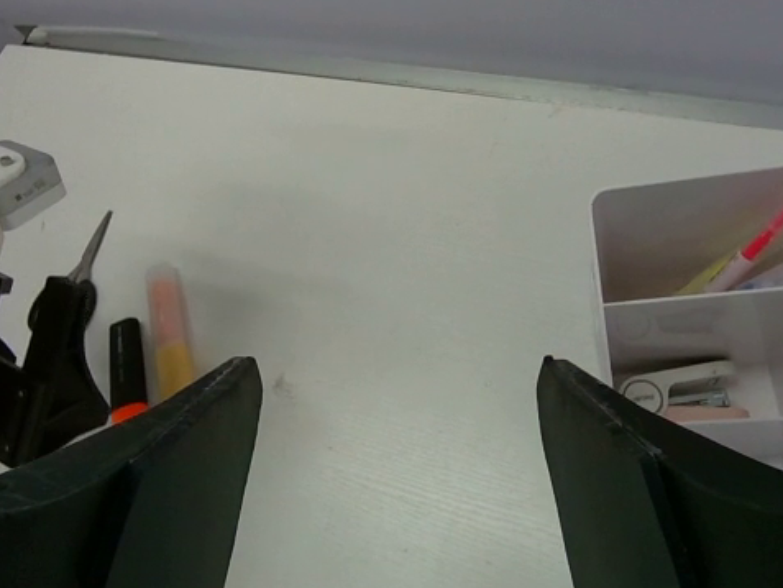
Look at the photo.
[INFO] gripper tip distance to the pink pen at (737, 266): 0.223 meters
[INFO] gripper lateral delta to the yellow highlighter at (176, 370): 0.155 meters left
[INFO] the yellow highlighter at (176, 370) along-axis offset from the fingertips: 0.169 meters
